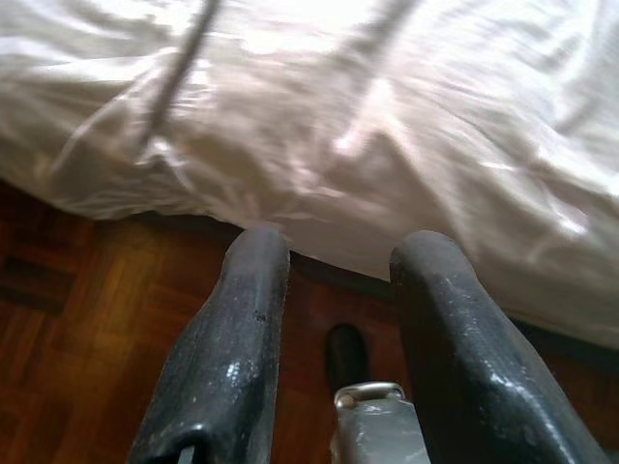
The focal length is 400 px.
Prompt: What is the distance between the camera and pixel (341,224)? Roughly is fine.
Response: Maybe 12 inches.

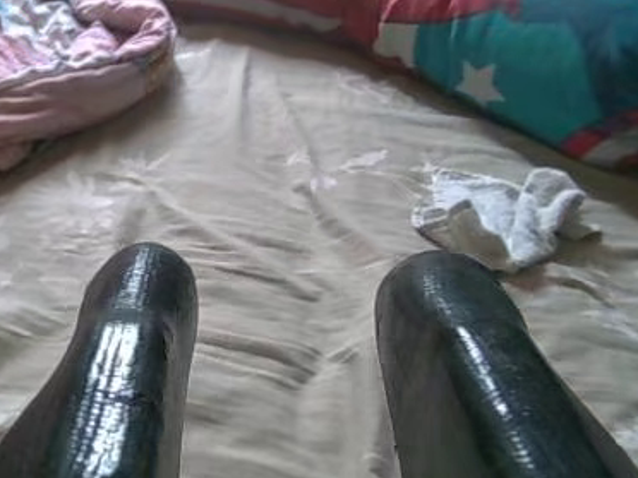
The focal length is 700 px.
Prompt: What is the distance between the camera and pixel (191,280)? Roughly is fine.
Response: Maybe 4 inches.

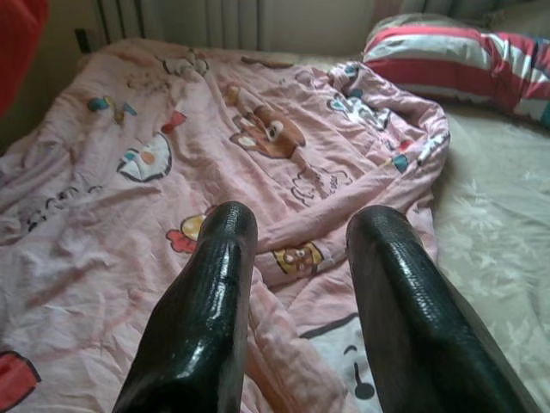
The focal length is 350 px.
Prompt: What is the distance between the camera and pixel (515,155)? Roughly is fine.
Response: Maybe 33 inches.

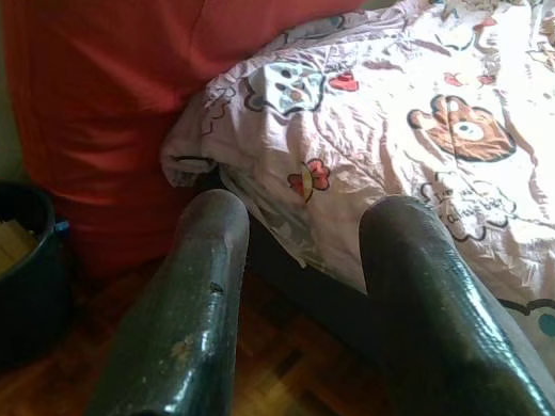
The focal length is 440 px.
Prompt: What is the distance between the camera and pixel (414,241)? Roughly is fine.
Response: Maybe 3 inches.

